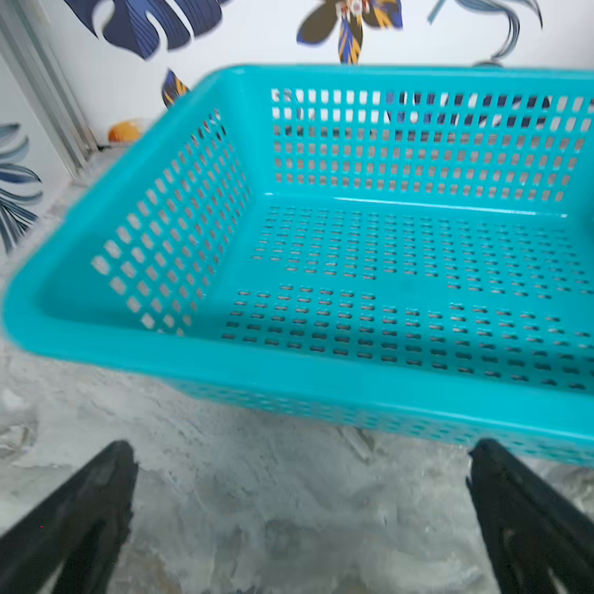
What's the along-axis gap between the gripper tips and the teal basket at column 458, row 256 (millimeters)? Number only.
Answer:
181
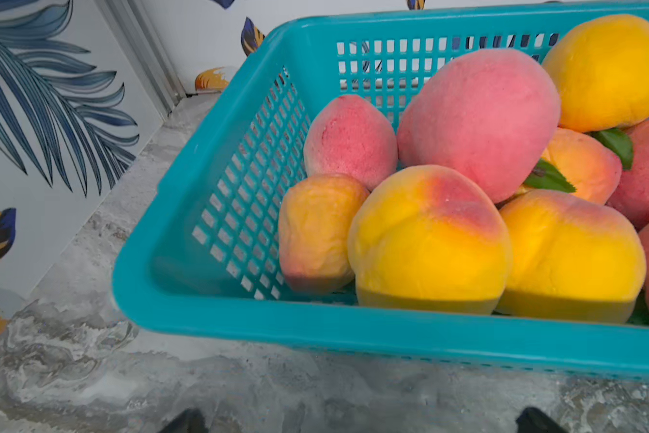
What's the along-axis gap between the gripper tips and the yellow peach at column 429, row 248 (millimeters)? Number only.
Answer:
48
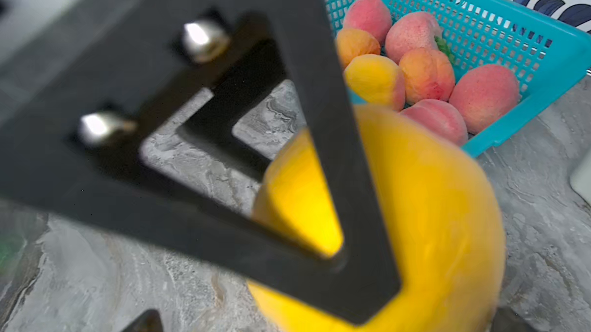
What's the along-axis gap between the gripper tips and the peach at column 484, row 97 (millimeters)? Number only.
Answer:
269
